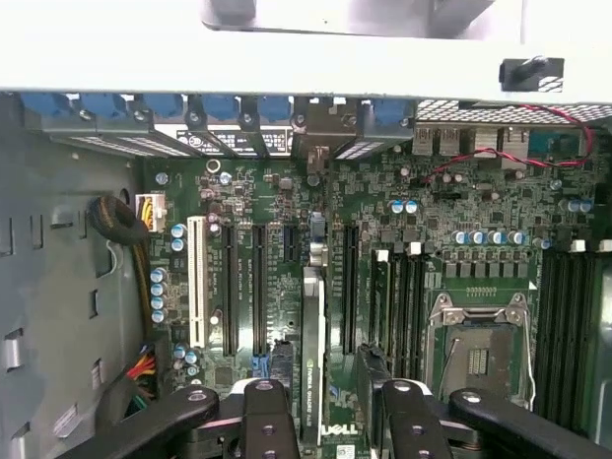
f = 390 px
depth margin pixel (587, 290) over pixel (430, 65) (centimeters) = 16.6
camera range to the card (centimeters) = 20.1
